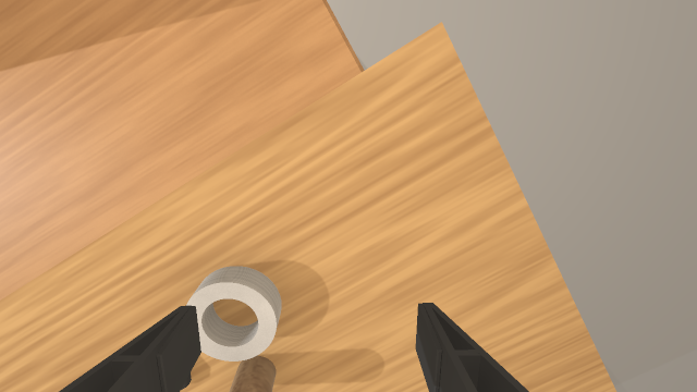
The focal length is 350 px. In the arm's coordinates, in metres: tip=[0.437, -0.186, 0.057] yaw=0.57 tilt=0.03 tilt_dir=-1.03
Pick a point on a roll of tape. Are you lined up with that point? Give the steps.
Roll of tape: at (228, 334)
Where the gripper would land: (321, 225)
Error right in the image ≈ -0.057 m
Error up in the image ≈ -0.067 m
Image right, in the arm's axes = (cos(yaw), sin(yaw)) = (cos(0.57), sin(0.57)) = (0.842, 0.540)
Image up, in the arm's axes = (-sin(yaw), cos(yaw)) = (-0.540, 0.842)
Move = error right · image right + error up · image up = -0.057 · (0.842, 0.540) + (-0.067) · (-0.540, 0.842) = (-0.012, -0.087) m
Target = tip + move = (0.437, -0.186) + (-0.012, -0.087) = (0.425, -0.273) m
Distance to move = √((-0.012)² + (-0.087)²) = 0.088 m
Lined up (within 0.02 m)? 0.088 ≥ 0.02, so no
